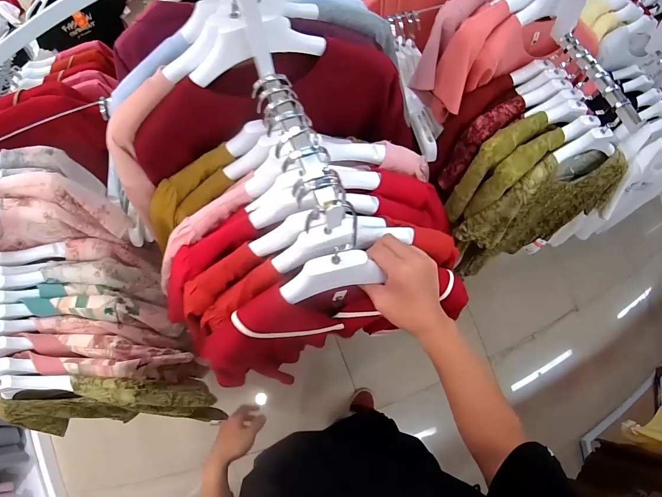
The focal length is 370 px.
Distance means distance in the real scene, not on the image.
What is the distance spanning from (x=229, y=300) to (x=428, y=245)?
295 mm

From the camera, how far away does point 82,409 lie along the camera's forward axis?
66.1 centimetres

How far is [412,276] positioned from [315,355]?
3.701 ft

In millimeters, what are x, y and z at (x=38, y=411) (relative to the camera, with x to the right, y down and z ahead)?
(-598, 321, 511)

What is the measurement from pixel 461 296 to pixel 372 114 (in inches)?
12.18

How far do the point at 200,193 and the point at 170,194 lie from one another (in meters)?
0.047

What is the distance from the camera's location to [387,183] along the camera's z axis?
555 mm

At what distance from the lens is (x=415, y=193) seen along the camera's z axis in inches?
22.61

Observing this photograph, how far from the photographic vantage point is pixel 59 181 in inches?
17.13

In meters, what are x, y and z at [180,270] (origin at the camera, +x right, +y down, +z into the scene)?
(-0.213, 0.029, 0.486)

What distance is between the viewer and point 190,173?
1.648 feet

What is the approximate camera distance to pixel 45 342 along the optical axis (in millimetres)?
429

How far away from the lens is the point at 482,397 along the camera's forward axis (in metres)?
0.402

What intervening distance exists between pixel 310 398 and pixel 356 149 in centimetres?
123.8

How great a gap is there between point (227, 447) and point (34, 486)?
6.124 feet

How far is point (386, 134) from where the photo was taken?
60.8 centimetres

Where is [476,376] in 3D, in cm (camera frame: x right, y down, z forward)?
(18.5, 15.2, 40.9)

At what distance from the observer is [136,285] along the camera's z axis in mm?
603
